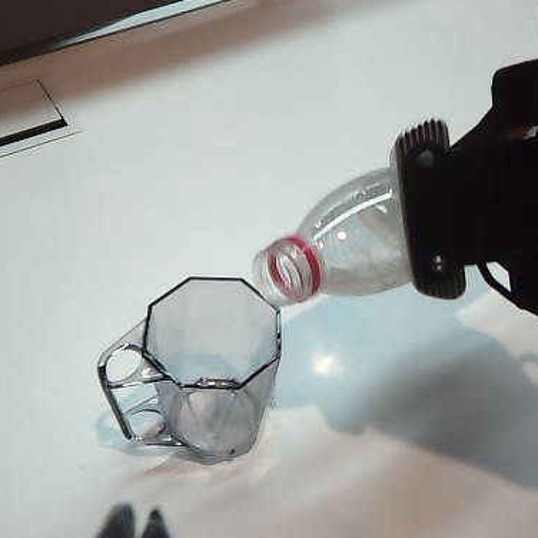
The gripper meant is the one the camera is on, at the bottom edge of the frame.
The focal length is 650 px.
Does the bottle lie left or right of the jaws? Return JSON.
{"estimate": "right"}
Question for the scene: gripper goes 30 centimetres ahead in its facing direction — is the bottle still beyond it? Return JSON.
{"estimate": false}
